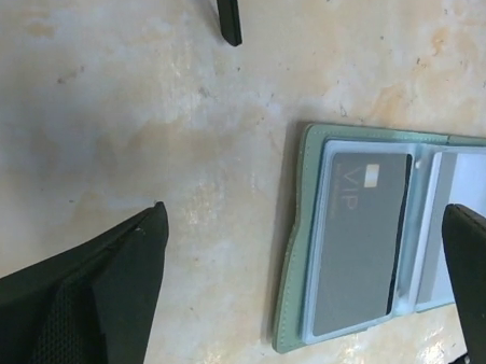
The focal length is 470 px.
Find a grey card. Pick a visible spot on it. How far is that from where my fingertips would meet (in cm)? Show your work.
Where the fingertips would meet: at (305, 217), depth ≈ 14.9 cm
Grey card: at (369, 175), depth ≈ 21.8 cm
Forward = object depth − fingertip depth = 21.8 − 14.9 = 6.9 cm
Right of the fingertips ≈ 3.0 cm
Down from the fingertips ≈ -1.1 cm
Distance = √(forward² + right² + down²) = √(6.9² + 3.0² + (-1.1)²) = 7.6 cm
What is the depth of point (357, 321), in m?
0.230
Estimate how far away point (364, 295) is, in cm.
23.0
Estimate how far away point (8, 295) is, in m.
0.078
